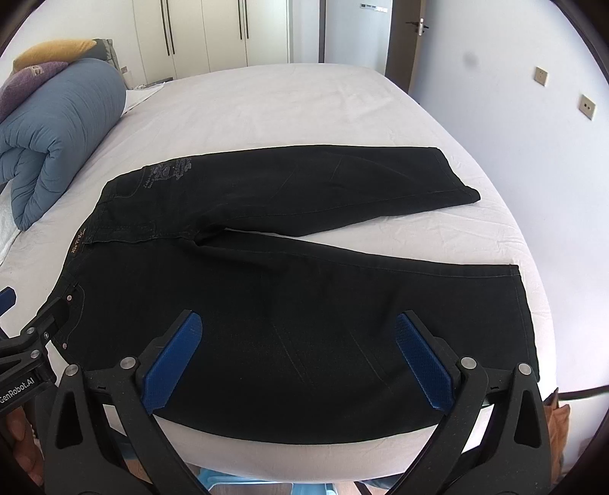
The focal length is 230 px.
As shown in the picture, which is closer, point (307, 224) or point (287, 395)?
point (287, 395)

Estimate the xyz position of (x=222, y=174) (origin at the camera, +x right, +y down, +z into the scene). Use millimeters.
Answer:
(-151, -139, 421)

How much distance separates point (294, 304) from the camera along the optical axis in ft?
0.905

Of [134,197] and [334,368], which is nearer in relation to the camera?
[334,368]

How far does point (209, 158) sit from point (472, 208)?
0.561 meters

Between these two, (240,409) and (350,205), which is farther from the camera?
(350,205)

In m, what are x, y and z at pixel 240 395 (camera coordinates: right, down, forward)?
(-0.067, 0.162, 0.217)

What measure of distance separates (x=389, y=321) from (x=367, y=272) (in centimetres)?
7.1

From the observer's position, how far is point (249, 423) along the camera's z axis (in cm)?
19.9

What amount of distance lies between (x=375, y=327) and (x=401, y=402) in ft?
0.326

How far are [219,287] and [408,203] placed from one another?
1.076ft

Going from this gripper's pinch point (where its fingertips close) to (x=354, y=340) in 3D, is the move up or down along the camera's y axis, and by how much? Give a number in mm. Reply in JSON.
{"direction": "down", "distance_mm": 70}

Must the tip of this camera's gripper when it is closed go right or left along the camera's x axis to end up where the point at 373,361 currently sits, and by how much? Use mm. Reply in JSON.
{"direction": "right", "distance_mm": 81}

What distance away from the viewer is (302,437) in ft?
0.632

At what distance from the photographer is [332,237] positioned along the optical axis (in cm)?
33.6

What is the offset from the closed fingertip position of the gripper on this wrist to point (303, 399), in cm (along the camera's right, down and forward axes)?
(0.1, 12.6, 8.6)

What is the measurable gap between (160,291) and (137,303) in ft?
0.153

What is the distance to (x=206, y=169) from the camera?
1.419 feet

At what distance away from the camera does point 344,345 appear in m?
0.249

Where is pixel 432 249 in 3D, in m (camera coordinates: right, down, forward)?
(0.205, 0.003, 0.328)

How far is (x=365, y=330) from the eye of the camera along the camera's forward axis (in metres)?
0.257

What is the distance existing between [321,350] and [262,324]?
74 mm

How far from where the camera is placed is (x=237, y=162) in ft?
1.455

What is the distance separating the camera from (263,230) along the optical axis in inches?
13.12

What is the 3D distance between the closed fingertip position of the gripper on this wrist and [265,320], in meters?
0.151
